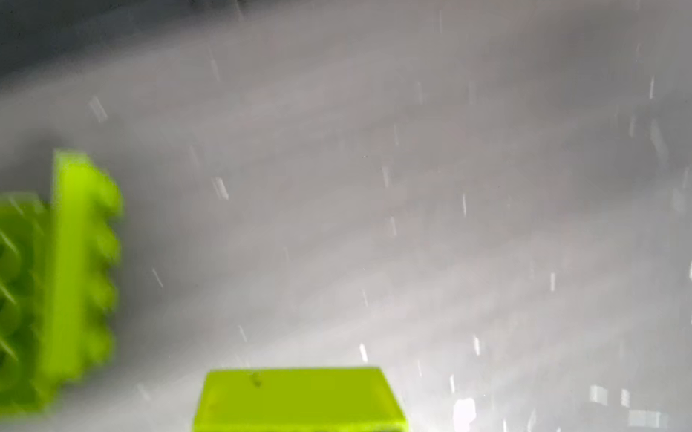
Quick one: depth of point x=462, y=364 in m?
0.21 m
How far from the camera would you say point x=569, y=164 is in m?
0.24 m
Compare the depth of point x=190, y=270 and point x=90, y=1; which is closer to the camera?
point x=90, y=1
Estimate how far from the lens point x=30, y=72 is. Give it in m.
0.15 m
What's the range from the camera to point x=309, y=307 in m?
0.20 m
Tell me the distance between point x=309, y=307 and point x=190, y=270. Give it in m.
0.05 m
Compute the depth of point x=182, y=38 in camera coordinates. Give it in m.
0.20 m
